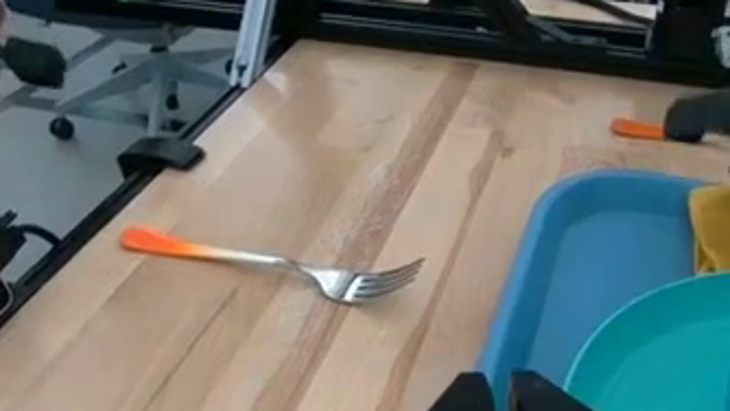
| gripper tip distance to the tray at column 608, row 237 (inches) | 14 |
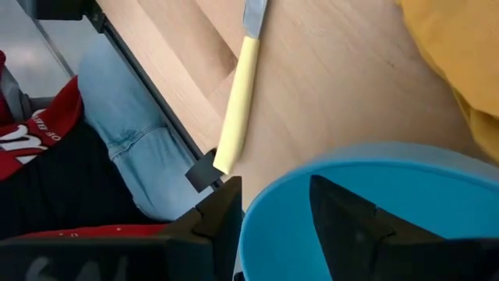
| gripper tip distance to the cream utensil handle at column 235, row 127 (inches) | 4 |
